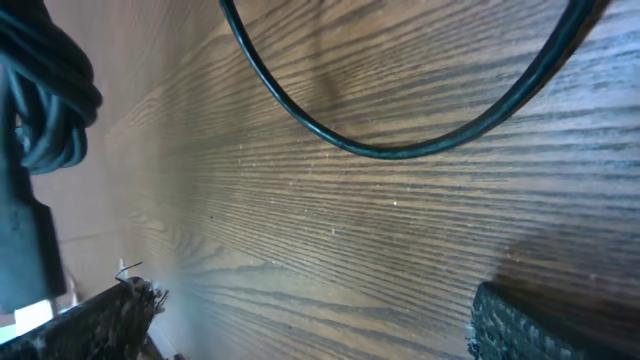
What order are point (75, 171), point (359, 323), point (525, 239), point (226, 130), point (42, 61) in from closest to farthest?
point (42, 61), point (525, 239), point (359, 323), point (226, 130), point (75, 171)

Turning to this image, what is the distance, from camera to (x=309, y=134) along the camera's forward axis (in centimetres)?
16.3

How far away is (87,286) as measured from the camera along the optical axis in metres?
0.733

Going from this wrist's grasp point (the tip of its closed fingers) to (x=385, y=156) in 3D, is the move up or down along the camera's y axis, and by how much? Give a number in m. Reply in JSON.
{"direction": "up", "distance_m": 0.043}

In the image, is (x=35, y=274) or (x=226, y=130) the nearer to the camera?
(x=35, y=274)

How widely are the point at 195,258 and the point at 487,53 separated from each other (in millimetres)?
326

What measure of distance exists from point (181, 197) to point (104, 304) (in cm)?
28.7

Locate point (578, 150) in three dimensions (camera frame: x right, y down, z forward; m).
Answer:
(0.066, -0.007, 0.081)

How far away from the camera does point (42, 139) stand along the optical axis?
8.8cm

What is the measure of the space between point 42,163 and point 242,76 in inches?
5.15

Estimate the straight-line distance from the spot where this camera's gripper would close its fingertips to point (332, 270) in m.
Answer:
0.072

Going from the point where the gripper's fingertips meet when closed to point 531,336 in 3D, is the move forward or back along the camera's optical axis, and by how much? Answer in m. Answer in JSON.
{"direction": "back", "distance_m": 0.024}

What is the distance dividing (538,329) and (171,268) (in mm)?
443

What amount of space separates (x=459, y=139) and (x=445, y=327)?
2.73 inches

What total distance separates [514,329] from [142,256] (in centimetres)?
63.5

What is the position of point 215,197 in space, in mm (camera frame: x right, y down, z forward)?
(-85, 16, 270)

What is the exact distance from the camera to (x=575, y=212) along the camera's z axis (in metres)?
0.084

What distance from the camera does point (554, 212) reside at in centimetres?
8.7

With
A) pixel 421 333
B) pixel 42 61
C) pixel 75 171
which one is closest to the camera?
pixel 42 61

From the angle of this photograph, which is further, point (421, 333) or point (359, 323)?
point (359, 323)

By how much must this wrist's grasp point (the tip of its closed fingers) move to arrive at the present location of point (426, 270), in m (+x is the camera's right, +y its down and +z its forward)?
(0.041, 0.000, 0.027)

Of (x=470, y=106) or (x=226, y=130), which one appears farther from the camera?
(x=226, y=130)

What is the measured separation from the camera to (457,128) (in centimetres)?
10.5

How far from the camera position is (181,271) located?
390mm

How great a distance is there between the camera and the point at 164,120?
1.154ft

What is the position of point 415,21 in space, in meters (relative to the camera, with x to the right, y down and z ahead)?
(0.034, -0.054, 0.110)

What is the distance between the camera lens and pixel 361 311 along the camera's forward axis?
6.01 inches
